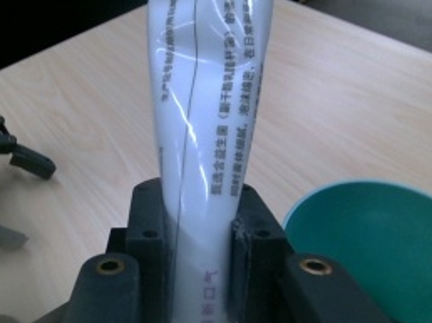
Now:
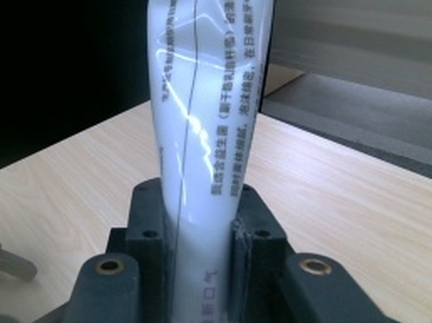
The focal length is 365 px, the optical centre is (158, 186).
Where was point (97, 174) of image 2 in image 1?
[119, 71]
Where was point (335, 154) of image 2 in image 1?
[394, 53]
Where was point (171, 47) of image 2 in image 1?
moved
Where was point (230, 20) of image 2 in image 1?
moved
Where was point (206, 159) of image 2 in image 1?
moved
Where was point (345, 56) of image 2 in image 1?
out of view
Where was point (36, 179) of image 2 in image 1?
[51, 76]
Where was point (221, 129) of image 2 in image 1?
moved
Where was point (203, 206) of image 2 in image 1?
moved
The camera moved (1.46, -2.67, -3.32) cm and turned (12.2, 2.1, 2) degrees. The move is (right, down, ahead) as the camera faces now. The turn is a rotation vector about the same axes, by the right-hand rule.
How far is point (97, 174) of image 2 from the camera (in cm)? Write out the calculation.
Same point in image 1: (119, 71)
Lens distortion: small
Corrected for the turn = (119, 71) rotated by (-12.2, -2.1, -2) degrees = (105, 153)
Disparity in y = 153 - 174 = -21 px
Pixels from centre = 153 - 186 = -33 px
Depth = (focal length * move down - pixels from centre * move ahead) / disparity = (365 * (-2.67) - (-33) * (-3.32)) / (-21) = (-974.55 - 109.56) / (-21) = -1084.11 / (-21) = 51.6 cm
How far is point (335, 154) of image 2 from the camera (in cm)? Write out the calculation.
Same point in image 1: (394, 53)
Lens distortion: small
Corrected for the turn = (394, 53) rotated by (-12.2, -2.1, -2) degrees = (361, 131)
Disparity in x = 361 - 335 = 26 px
Pixels from centre = 361 - 158 = 203 px
Depth = (focal length * move right - pixels from centre * move ahead) / disparity = (365 * 1.46 - 203 * (-3.32)) / 26 = (532.9 - (-673.96)) / 26 = 1206.86 / 26 = 46.4 cm
